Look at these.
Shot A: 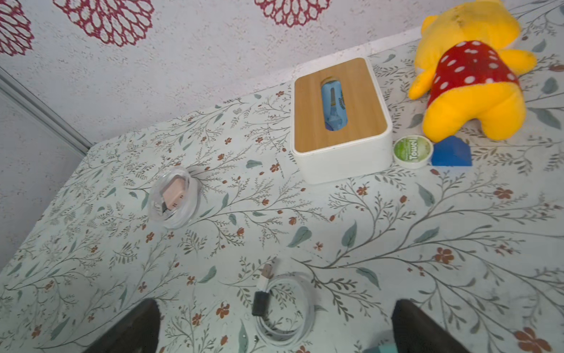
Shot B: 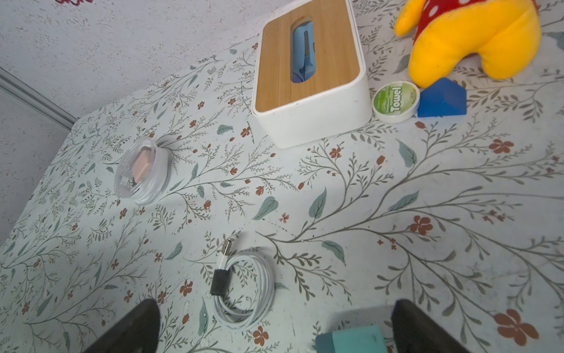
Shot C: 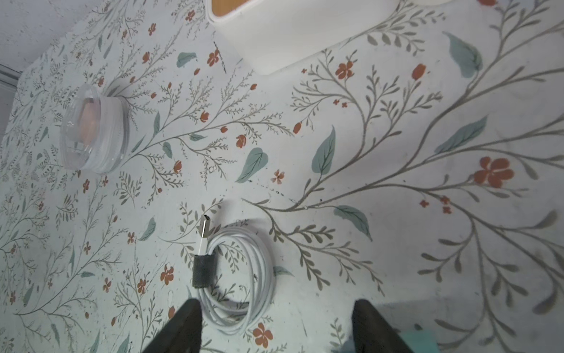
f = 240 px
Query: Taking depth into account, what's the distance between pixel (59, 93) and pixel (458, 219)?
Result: Approximately 60.2 cm.
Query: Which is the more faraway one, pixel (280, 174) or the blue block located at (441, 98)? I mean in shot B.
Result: I'd go with pixel (280, 174).
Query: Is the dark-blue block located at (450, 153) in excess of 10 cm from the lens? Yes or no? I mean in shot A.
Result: Yes
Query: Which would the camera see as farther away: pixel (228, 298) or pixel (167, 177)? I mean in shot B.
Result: Looks like pixel (167, 177).
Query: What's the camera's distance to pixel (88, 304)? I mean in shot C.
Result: It's about 26.0 cm away.
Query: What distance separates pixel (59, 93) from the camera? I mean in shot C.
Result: It's 42.8 cm away.
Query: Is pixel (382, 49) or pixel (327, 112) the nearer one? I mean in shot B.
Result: Pixel (327, 112), I think.
